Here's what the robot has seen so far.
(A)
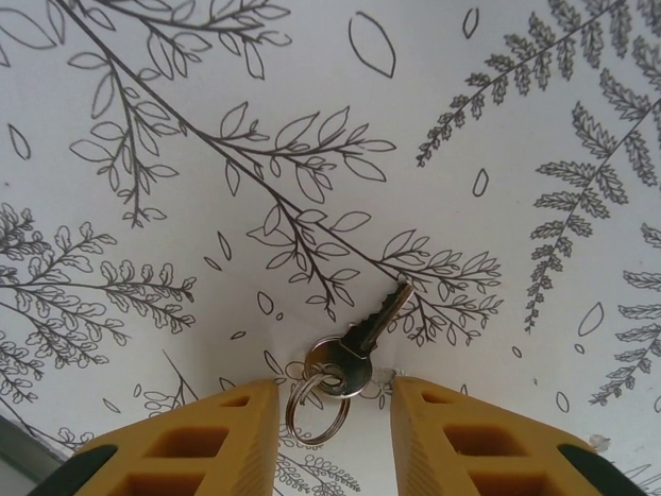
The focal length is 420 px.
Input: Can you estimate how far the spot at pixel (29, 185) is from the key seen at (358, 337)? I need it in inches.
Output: Looks like 2.6 inches.
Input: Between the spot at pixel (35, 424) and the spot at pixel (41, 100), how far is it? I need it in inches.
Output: Around 2.9 inches, point to point.
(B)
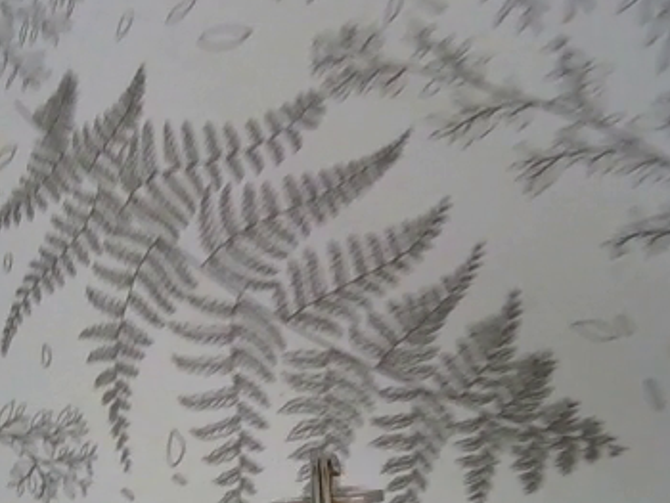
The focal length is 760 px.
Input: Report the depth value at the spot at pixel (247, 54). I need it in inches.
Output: 7.2 inches or so.
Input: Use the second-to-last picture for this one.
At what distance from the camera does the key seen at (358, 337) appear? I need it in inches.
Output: Close to 3.3 inches.
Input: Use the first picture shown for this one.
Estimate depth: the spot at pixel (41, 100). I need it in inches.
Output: Close to 2.7 inches.
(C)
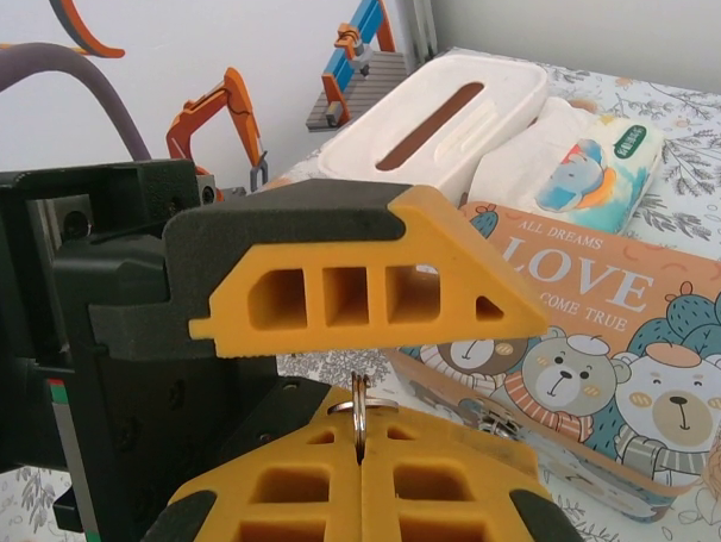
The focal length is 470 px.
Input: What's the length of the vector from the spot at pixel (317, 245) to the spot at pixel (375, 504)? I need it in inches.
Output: About 1.5 inches.
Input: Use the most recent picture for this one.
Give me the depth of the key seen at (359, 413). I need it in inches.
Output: About 3.3 inches from the camera.
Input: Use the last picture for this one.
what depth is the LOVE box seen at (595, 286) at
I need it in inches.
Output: The depth is 10.4 inches.
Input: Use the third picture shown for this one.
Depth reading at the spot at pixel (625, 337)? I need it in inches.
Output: 9.4 inches, roughly.
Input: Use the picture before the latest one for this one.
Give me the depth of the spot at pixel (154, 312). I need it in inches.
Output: Maybe 7.1 inches.
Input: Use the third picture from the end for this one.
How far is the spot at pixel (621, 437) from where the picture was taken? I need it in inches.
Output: 4.0 inches.
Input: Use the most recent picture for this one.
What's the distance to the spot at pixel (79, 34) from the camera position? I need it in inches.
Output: Depth: 17.2 inches.
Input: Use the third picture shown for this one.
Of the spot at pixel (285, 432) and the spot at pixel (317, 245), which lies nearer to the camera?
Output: The closer one is the spot at pixel (317, 245).
